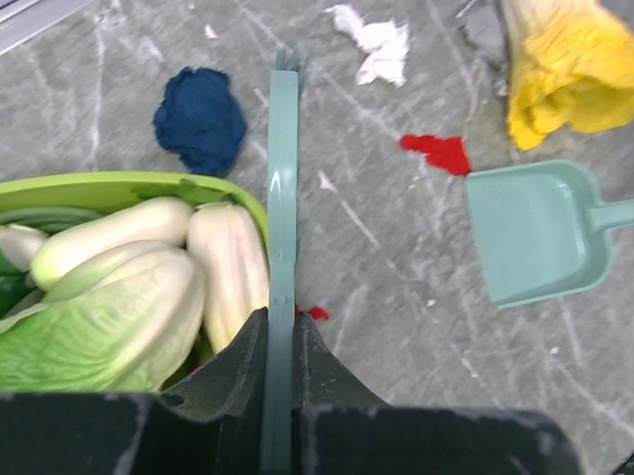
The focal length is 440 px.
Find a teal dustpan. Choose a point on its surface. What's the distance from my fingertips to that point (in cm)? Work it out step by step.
Where the fingertips would meet: pixel (285, 322), depth ≈ 14.9 cm
Teal dustpan: pixel (541, 217), depth ≈ 46.7 cm
Forward = object depth - fingertip depth = 46.7 - 14.9 = 31.8 cm
Right of the fingertips ≈ 26.3 cm
Down from the fingertips ≈ -7.4 cm
Total distance = √(forward² + right² + down²) = √(31.8² + 26.3² + (-7.4)²) = 41.9 cm
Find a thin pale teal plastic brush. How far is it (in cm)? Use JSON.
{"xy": [284, 153], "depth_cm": 15.2}
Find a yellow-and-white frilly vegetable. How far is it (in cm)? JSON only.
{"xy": [584, 71], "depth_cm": 37.8}
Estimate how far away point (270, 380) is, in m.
0.094
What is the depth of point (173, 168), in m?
0.427
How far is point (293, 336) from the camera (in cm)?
11.5
